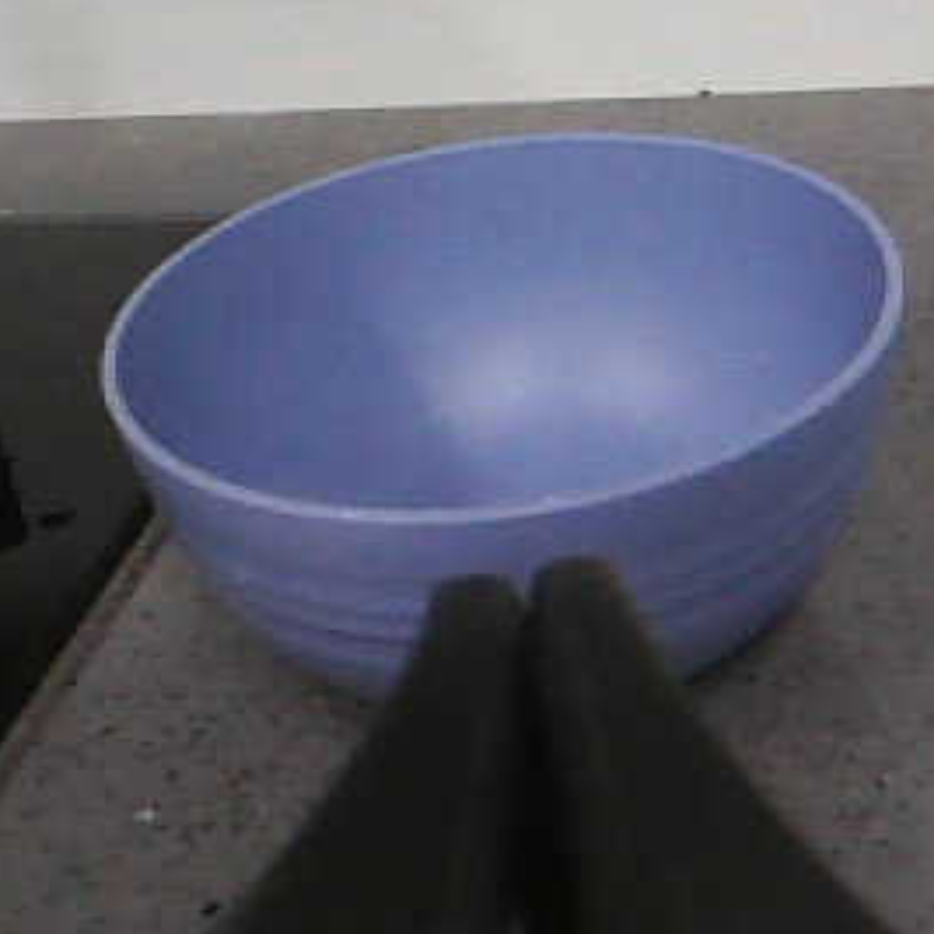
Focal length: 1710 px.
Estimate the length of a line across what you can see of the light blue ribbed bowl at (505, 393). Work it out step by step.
True size ≈ 13.0 cm
Edges: (119, 434), (887, 391)
Size in pixels = √((887 − 119)² + (434 − 391)²) = 769 px
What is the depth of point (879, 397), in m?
0.295
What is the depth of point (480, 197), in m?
0.390
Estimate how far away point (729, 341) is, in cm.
36.2
